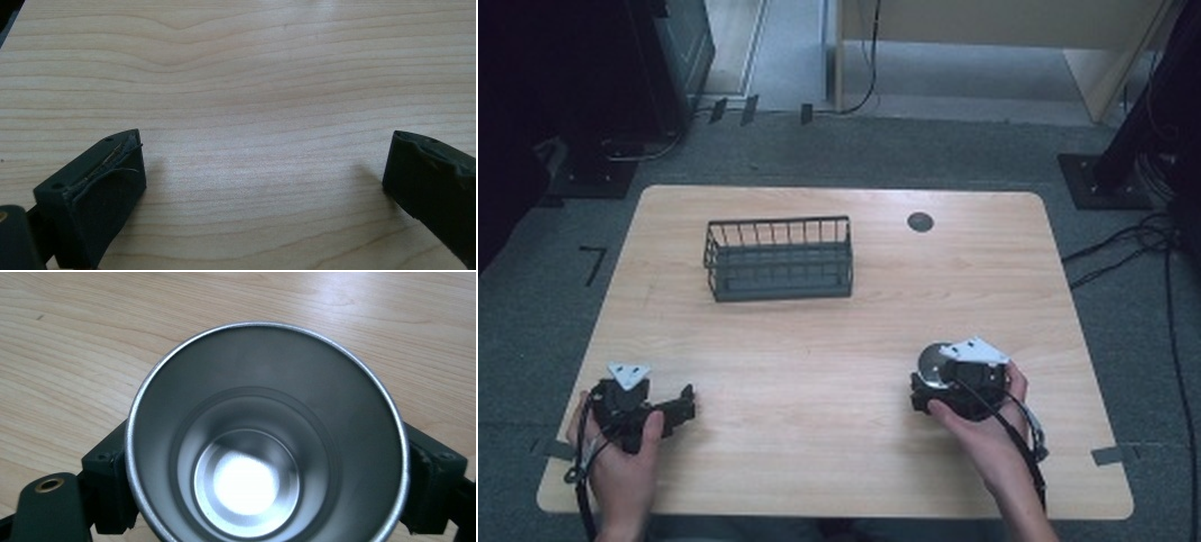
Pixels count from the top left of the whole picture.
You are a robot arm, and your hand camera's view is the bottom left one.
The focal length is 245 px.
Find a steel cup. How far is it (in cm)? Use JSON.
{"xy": [264, 435], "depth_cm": 12.5}
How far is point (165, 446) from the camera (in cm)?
8.2
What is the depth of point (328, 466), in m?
0.09
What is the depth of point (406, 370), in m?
0.18
